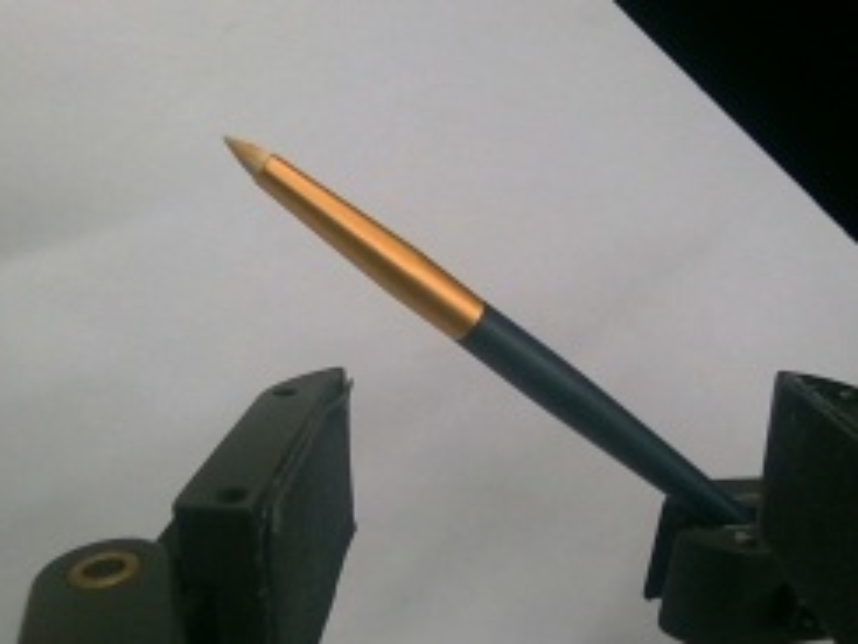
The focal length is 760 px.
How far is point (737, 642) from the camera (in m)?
0.14
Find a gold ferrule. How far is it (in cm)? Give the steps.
Position in the image: (393, 264)
Edges: (263, 166), (473, 324)
Size in the image = sqrt((473 - 263)^2 + (324 - 166)^2) = 263 px
Physical size: about 3.4 cm
Distance from the camera = focal length * physical size / size in the image = 760 * 3.4 / 263 = 9.8 cm
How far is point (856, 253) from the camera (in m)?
0.44
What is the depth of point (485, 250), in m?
0.28
